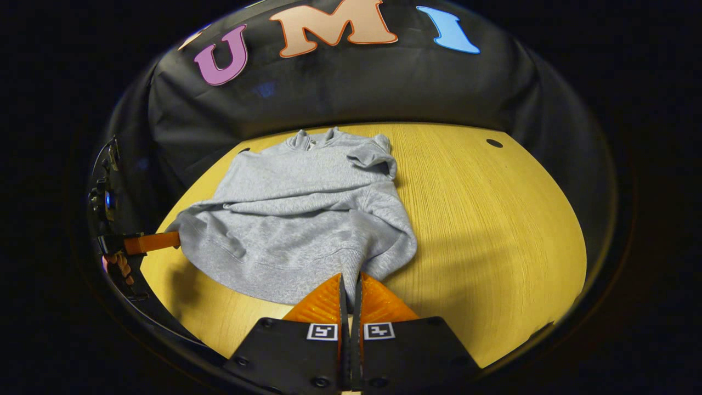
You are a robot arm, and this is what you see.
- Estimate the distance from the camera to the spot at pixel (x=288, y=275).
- 17.9 centimeters
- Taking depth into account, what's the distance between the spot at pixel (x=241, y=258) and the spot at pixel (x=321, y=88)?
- 55.8 centimeters
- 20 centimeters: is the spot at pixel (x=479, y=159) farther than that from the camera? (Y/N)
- Y
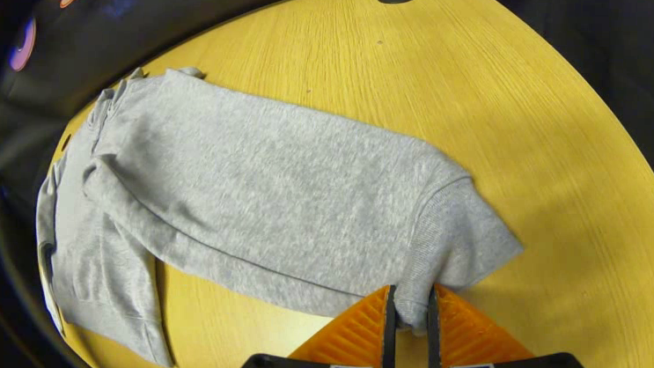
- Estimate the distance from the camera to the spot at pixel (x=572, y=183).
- 13.8 centimeters
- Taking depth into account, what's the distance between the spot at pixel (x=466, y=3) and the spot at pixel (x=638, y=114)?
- 38.3 centimeters
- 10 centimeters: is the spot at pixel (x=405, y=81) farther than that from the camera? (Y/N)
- Y
